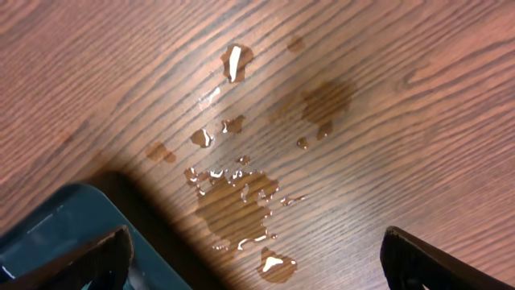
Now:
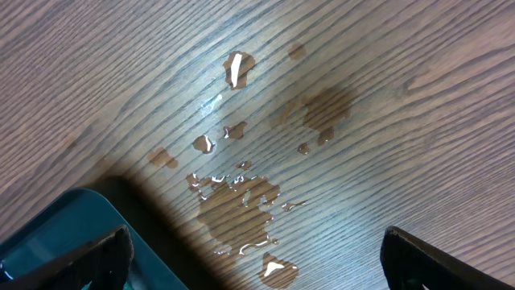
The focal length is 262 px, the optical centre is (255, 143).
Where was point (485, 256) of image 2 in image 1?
[484, 250]
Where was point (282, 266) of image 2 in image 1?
[281, 261]
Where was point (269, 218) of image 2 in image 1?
[268, 213]
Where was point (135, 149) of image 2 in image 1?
[132, 143]
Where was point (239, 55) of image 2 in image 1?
[237, 48]
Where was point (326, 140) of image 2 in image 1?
[325, 134]
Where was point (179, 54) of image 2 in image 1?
[177, 46]
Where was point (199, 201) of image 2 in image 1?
[197, 196]
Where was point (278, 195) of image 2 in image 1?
[277, 189]
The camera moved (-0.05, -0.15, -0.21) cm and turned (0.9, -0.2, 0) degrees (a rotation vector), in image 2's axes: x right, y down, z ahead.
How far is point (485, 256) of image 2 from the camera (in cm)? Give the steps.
Match in image 1: (484, 250)
Lens distortion: small
Corrected for the turn = (484, 250) rotated by (-0.9, 0.2, 0) degrees = (487, 255)
Shift in x = 487 - 485 = 2 px, too small to triangulate
Estimated depth ~ 24.5 cm
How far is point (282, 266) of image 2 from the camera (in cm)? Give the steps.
Match in image 1: (281, 261)
Lens distortion: small
Corrected for the turn = (281, 261) rotated by (-0.9, 0.2, 0) degrees = (282, 266)
Shift in x = 282 - 282 = 0 px, too small to triangulate
Estimated depth ~ 25.6 cm
